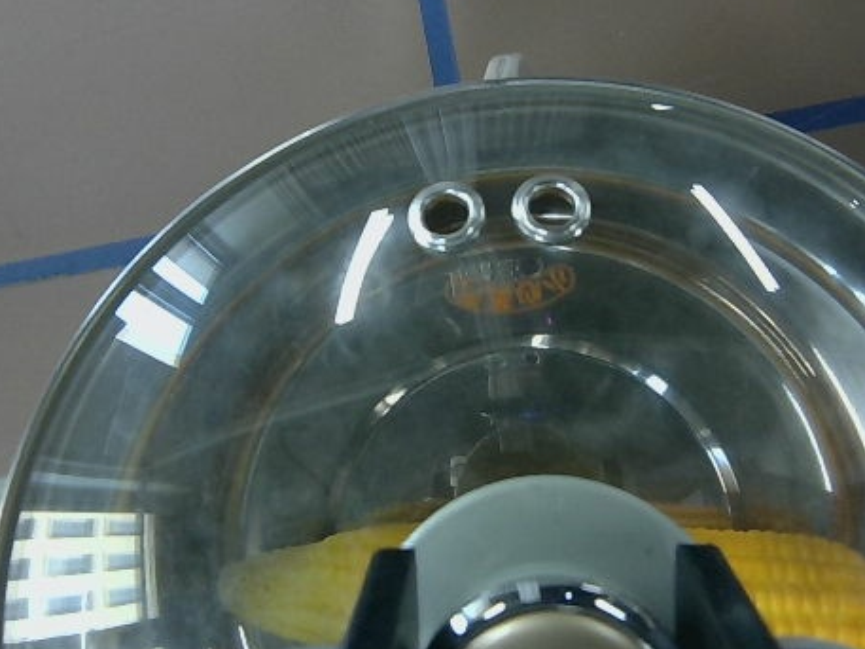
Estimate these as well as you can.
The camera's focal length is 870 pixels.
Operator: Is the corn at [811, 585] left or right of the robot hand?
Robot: Right.
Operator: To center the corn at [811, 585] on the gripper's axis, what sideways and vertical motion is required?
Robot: Right by 73 millimeters / down by 27 millimeters.
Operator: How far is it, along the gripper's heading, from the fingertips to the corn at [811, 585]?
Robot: ~61 millimeters.
